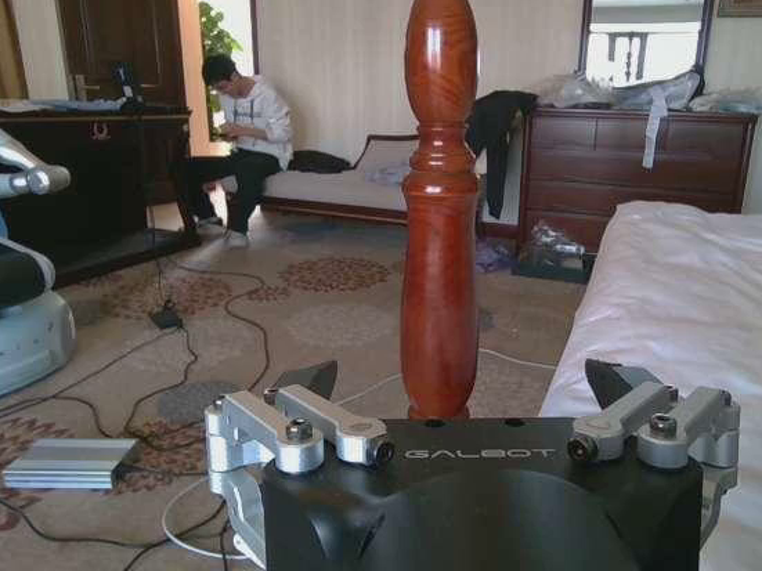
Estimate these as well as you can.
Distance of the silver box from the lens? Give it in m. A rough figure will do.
Somewhere near 1.3 meters.
